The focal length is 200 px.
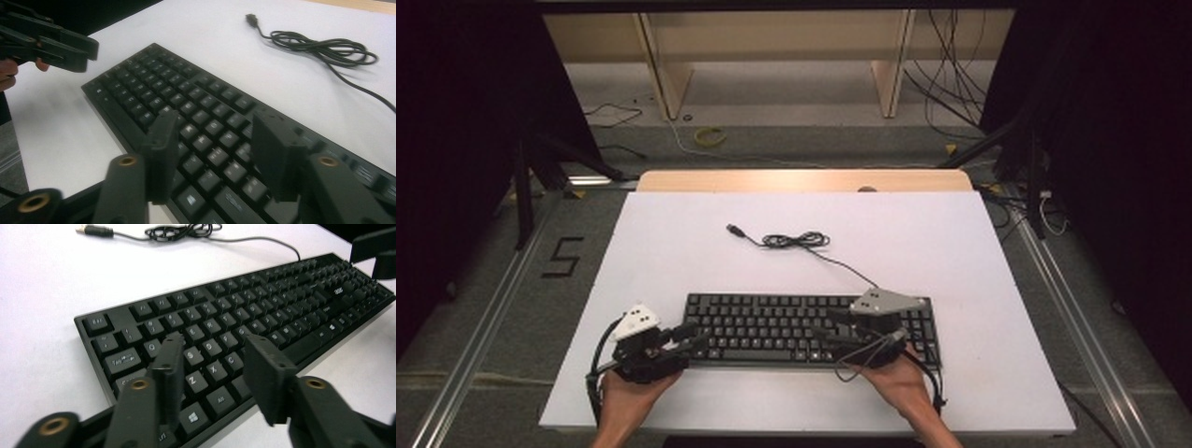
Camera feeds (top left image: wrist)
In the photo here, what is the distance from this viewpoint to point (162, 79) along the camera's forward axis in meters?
0.256

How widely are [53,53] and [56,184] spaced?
12.9 centimetres

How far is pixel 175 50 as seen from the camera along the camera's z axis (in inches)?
13.08

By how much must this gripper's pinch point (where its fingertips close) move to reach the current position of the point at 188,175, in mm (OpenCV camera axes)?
(-16, 44, 51)

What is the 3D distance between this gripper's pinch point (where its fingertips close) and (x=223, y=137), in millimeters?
69

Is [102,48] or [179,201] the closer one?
[179,201]

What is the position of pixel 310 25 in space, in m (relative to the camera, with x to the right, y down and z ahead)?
(0.178, -0.136, 0.317)

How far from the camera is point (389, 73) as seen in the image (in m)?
0.225

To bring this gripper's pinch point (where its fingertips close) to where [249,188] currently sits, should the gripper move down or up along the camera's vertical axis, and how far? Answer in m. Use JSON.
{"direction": "down", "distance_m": 0.049}

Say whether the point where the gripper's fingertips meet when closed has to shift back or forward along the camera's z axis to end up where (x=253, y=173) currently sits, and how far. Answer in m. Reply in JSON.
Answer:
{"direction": "forward", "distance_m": 0.044}

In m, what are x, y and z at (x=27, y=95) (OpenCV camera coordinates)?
(-0.262, -0.025, 0.311)

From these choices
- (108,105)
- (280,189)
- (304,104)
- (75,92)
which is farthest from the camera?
(75,92)

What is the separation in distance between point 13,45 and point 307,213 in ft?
0.833

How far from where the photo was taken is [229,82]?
0.852 feet

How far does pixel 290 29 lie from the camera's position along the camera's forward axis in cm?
31.8

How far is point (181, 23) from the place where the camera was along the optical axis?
394mm

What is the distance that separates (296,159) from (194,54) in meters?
0.268

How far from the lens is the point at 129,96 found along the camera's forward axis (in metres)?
0.242

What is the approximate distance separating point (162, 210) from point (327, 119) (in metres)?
0.176

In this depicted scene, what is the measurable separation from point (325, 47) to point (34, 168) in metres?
0.367

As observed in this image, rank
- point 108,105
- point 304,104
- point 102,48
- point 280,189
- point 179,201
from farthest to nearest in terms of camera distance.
point 102,48 > point 108,105 > point 304,104 > point 179,201 > point 280,189

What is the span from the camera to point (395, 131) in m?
0.179

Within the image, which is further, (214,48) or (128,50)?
(128,50)

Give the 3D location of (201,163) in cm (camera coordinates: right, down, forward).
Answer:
(0.4, 4.2, 16.7)

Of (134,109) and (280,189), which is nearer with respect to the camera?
(280,189)

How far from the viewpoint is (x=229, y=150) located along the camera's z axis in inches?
6.71

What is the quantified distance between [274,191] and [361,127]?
0.165 metres
